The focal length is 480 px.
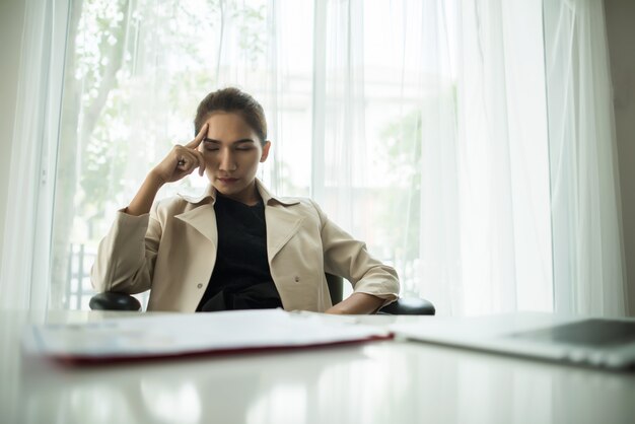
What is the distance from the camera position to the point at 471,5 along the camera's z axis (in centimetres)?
257

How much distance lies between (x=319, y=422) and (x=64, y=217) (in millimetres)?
2147

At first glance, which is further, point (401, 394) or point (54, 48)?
point (54, 48)

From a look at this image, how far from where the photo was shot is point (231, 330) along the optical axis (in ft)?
1.63

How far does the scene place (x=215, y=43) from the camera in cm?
225

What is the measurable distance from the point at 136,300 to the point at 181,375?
89cm

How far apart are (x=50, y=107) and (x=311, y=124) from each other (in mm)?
1205

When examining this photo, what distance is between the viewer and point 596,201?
104 inches

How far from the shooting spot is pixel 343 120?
7.78 ft

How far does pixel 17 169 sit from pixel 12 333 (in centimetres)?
182

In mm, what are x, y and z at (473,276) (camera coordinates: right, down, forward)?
(816, 338, 2492)

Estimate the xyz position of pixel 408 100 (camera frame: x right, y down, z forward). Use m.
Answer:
(0.48, -0.59, 2.53)

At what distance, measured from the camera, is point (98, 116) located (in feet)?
7.14

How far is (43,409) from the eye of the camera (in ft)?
0.94

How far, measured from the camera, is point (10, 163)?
2143 millimetres

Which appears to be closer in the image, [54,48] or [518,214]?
[54,48]

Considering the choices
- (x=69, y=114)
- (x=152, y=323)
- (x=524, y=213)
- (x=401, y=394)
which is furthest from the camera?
(x=524, y=213)

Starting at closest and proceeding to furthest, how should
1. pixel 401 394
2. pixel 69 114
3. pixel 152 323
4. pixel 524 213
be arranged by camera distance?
pixel 401 394
pixel 152 323
pixel 69 114
pixel 524 213

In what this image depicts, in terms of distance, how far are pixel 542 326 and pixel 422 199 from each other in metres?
1.92

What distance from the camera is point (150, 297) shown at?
4.32 ft

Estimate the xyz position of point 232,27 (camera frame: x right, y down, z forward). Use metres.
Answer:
(-0.40, -0.87, 2.25)

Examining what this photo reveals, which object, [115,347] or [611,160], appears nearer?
[115,347]

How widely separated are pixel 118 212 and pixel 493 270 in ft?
6.29
